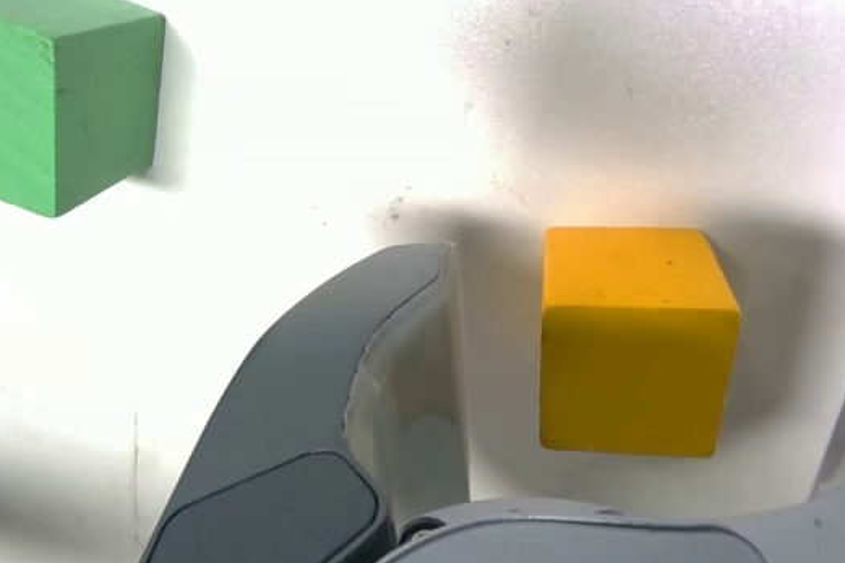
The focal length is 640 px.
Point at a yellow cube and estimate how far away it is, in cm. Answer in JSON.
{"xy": [641, 338], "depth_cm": 11.8}
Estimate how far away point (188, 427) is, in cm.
22.3
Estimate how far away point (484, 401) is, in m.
0.197
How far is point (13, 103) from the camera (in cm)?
12.6
